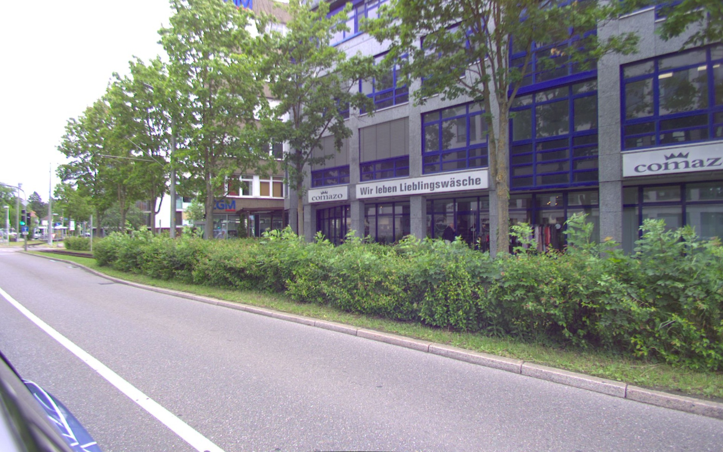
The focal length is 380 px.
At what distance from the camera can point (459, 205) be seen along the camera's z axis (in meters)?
21.3

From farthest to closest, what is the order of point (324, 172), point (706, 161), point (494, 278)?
point (324, 172)
point (706, 161)
point (494, 278)

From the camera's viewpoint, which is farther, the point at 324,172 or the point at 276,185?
the point at 276,185

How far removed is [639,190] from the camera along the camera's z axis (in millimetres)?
13978

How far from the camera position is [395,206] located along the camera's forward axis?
21340 mm

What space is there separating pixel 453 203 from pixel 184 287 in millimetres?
14431

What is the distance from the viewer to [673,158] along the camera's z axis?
11.2m

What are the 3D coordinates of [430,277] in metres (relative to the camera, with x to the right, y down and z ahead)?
(1.09, 0.75, 5.51)

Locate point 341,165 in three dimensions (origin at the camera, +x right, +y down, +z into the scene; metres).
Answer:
(-0.79, -3.12, 20.41)

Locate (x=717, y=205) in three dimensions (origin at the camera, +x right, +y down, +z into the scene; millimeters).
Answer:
(12420, -625, 12908)

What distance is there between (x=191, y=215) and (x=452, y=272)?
58.4 metres

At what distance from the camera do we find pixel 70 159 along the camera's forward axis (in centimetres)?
3497

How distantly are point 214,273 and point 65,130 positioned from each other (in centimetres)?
3573

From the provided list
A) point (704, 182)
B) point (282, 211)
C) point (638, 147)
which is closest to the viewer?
point (638, 147)

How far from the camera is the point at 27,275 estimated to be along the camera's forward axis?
14784mm

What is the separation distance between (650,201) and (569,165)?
331 cm

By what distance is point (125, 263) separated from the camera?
14204 millimetres

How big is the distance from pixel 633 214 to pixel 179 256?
16.2 metres

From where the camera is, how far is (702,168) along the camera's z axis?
10.8 meters

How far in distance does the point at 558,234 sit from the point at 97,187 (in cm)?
3685

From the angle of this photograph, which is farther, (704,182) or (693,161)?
(704,182)

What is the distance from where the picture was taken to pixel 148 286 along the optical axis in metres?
11.1

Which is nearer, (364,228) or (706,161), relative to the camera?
(706,161)
